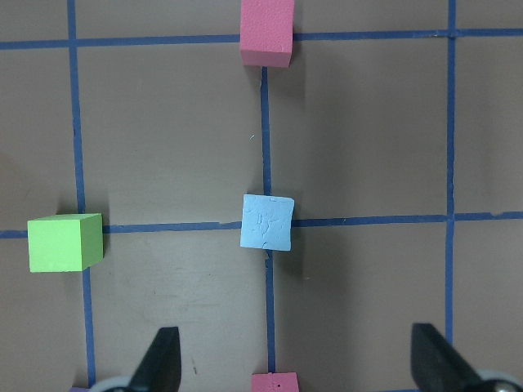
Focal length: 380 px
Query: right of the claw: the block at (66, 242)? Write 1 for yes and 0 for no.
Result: 0
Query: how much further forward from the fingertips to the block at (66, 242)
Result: Approx. 29 centimeters.
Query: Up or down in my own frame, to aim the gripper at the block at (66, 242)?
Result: Down.
